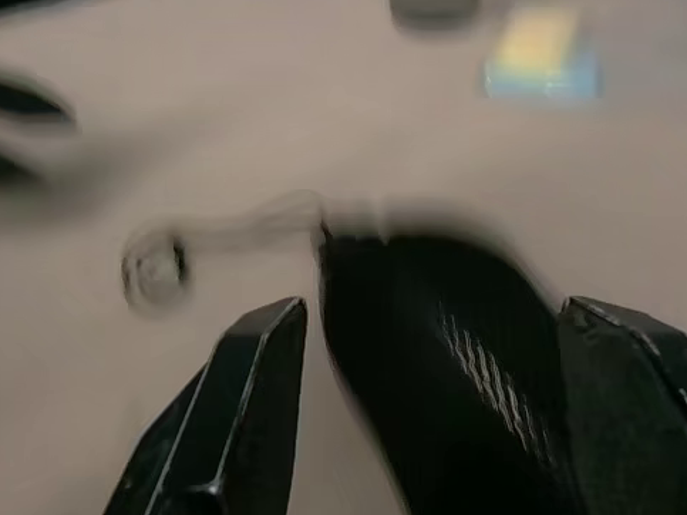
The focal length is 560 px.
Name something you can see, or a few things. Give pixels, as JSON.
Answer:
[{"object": "pouch", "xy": [450, 370]}]

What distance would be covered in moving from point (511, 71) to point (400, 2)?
11.5 cm

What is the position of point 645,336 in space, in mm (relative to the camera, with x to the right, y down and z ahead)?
(39, 10, 71)

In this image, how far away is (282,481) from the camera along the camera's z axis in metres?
0.077

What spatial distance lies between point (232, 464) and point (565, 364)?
0.061 m

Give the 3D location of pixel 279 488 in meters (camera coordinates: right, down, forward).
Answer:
(-0.009, 0.031, 0.075)

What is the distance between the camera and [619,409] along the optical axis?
0.073 metres

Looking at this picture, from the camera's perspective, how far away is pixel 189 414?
0.214 feet

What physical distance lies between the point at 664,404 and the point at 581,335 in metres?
0.026

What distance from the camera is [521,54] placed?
1.513 ft

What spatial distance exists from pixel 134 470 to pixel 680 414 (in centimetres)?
6.1

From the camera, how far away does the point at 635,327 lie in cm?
7.3

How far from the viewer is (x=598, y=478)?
7.9 centimetres

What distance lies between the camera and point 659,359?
0.066 meters

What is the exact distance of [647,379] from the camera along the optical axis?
0.218 ft
